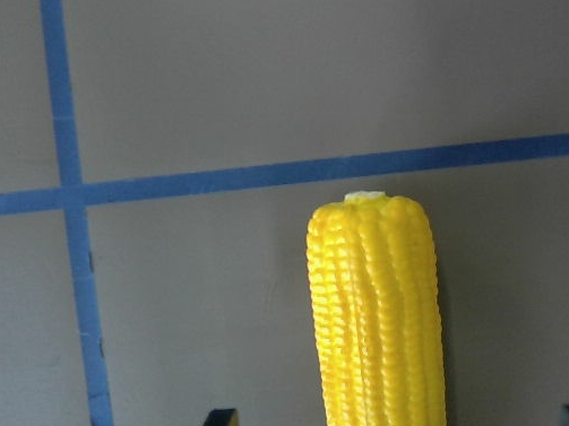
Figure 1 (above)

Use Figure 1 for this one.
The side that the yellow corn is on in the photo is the right.
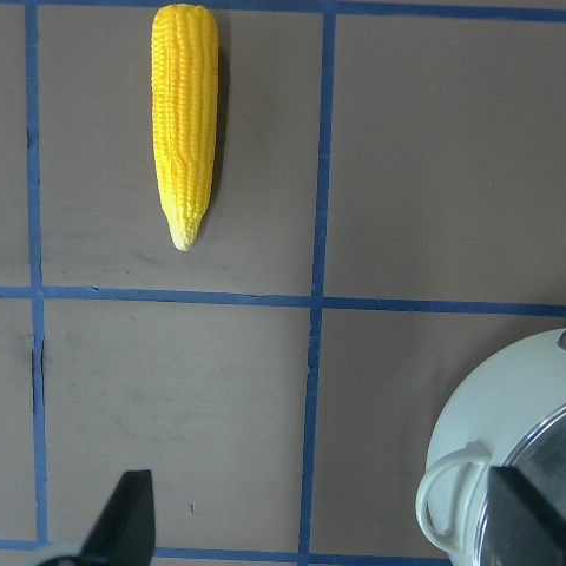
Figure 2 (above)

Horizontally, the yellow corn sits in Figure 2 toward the left.
